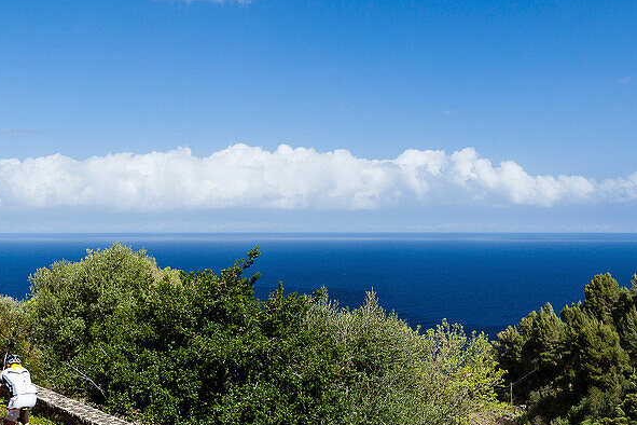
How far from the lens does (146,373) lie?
14.2 meters

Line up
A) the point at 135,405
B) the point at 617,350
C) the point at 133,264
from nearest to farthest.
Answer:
the point at 135,405 < the point at 133,264 < the point at 617,350

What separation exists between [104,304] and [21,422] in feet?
60.3

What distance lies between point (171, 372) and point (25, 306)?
22026mm

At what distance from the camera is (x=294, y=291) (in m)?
16.7

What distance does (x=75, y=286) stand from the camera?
28439 mm

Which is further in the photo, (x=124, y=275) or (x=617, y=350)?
(x=617, y=350)

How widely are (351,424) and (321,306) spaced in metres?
9.91

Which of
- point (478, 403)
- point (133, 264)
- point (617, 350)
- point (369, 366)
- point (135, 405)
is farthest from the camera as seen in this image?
point (617, 350)

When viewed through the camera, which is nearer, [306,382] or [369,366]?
[306,382]

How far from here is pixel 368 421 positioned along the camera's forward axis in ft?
58.5

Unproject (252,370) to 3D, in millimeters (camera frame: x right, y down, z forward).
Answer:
(-1661, 3907, 14744)

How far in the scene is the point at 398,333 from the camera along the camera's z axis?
94.3ft

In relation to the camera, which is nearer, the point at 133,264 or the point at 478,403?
the point at 133,264

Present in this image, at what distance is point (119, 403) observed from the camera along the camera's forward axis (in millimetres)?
14278

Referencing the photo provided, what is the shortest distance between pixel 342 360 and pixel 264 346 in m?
6.52

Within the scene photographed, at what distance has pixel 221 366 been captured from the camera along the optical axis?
14537 mm

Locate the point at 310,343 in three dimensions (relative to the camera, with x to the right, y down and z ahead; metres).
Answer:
(-0.23, 3.37, 15.39)

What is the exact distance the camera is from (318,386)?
582 inches

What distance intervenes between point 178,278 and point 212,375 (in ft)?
21.8

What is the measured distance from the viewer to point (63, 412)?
12.3 metres

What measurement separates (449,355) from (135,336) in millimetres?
25824

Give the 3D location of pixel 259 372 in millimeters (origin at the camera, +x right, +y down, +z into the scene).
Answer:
(-1491, 3932, 14653)
